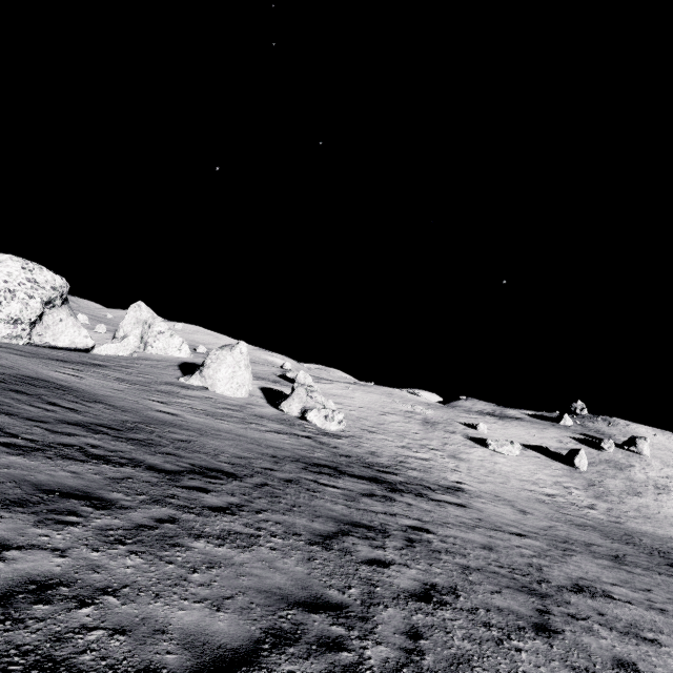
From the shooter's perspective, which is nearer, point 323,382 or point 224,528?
point 224,528

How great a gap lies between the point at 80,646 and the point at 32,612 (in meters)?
0.62

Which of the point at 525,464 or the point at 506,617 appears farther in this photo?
the point at 525,464

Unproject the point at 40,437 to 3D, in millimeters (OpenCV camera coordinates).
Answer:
(-6818, 2337, 7750)

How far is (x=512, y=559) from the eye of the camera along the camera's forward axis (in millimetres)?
9352

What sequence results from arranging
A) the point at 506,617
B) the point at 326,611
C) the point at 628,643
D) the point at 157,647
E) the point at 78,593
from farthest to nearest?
the point at 628,643, the point at 506,617, the point at 326,611, the point at 78,593, the point at 157,647

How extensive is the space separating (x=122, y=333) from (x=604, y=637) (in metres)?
58.5

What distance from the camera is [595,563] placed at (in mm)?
11734

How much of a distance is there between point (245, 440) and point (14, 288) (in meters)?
27.3

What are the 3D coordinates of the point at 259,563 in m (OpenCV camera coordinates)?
(-1.18, 3.46, 5.14)

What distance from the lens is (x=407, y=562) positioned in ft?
23.0

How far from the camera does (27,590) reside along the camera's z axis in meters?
3.25

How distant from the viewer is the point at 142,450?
9188 mm

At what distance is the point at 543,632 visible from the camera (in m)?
5.71

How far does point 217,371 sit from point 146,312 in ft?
99.8

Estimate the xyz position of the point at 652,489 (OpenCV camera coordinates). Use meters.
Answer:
(32.16, 15.57, 34.25)

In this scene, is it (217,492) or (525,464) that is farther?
(525,464)

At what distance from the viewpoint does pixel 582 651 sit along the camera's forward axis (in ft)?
17.9

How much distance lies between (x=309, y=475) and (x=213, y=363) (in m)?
18.8

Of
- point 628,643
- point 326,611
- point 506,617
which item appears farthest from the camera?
point 628,643

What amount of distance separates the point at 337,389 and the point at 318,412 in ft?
73.1

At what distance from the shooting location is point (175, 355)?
156ft

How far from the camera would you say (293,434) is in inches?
799
